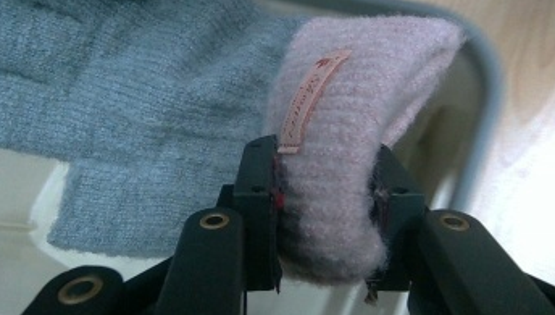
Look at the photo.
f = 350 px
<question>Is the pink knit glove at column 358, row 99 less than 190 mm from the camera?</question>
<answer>yes</answer>
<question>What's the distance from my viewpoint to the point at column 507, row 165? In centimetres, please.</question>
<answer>19.2 cm</answer>
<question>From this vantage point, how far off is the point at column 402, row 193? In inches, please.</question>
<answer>3.0 in</answer>
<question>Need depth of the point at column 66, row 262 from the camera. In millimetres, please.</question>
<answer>233 mm</answer>
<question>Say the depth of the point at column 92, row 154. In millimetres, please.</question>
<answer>128 mm</answer>
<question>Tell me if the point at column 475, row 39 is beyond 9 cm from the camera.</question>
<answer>yes</answer>
